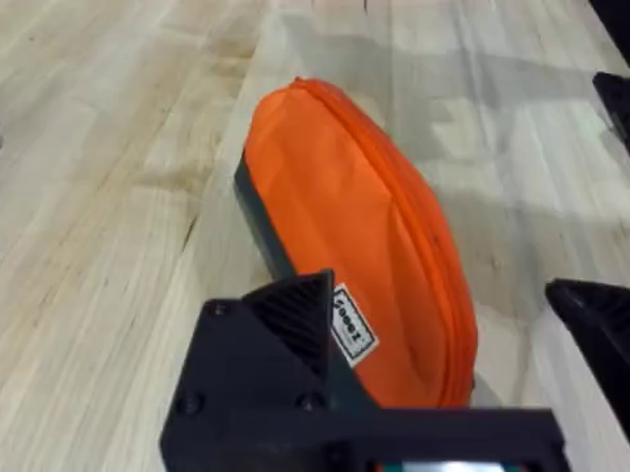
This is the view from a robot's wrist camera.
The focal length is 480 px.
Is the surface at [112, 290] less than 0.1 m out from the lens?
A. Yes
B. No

B. No

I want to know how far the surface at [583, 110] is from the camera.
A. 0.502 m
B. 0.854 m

A. 0.502 m

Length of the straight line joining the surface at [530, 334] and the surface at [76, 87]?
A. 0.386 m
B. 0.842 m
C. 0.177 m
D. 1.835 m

A. 0.386 m

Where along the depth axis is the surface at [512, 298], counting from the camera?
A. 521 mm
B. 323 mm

B. 323 mm

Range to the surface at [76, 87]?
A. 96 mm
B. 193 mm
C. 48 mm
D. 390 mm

D. 390 mm

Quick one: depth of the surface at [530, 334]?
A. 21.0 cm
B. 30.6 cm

B. 30.6 cm

